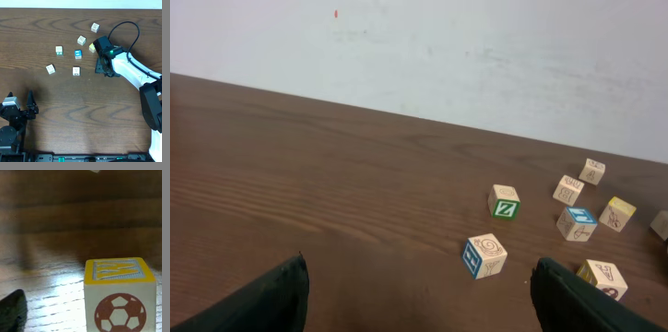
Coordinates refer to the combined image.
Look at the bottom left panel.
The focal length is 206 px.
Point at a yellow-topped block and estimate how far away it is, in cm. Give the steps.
Location: (119, 302)
Edges: (85, 301), (155, 301)
Size in pixels = 155 − 85 = 70 px
Physical size ≈ 2.9 cm
Distance = focal length × physical size / size in pixels = 206 × 2.9 / 70 = 8.5 cm
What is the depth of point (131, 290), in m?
0.082
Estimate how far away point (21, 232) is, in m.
0.108
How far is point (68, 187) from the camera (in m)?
0.104
